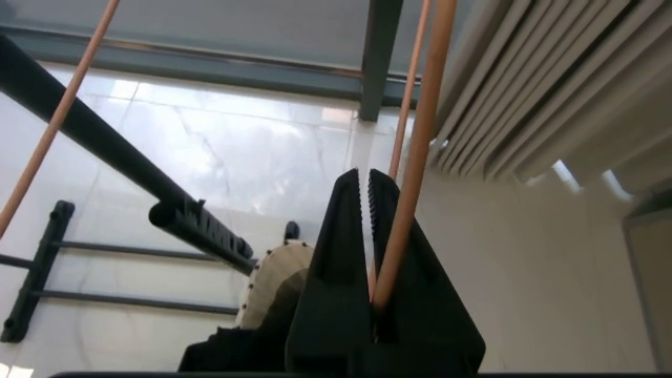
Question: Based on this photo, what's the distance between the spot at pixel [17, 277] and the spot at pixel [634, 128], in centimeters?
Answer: roughly 176.3 cm

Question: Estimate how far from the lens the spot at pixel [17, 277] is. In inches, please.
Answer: roughly 38.6 in

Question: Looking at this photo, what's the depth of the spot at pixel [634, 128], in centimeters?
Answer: roughly 86.3 cm

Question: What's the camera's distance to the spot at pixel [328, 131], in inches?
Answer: roughly 46.6 in

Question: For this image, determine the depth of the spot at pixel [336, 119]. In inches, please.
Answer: roughly 47.2 in

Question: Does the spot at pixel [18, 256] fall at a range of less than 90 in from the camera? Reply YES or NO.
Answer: YES

